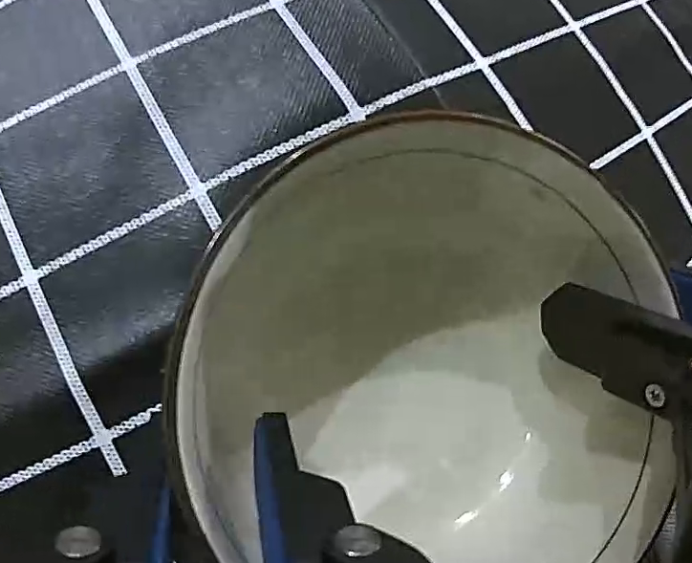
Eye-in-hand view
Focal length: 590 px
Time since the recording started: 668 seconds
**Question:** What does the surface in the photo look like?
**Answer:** It is a black cloth-like surface with a grid of white lines.

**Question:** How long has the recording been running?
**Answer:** 668 seconds

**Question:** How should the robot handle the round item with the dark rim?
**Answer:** Grip it gently by the rim and keep it level so it doesn't get chipped or dropped.

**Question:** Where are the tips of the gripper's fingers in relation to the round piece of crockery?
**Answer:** Over its inside

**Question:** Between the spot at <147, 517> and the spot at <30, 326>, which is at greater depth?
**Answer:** spot at <30, 326>

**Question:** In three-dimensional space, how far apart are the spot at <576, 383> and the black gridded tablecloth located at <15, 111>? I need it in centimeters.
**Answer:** 16.9

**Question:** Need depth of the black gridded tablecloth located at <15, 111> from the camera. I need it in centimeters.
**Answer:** 14.7

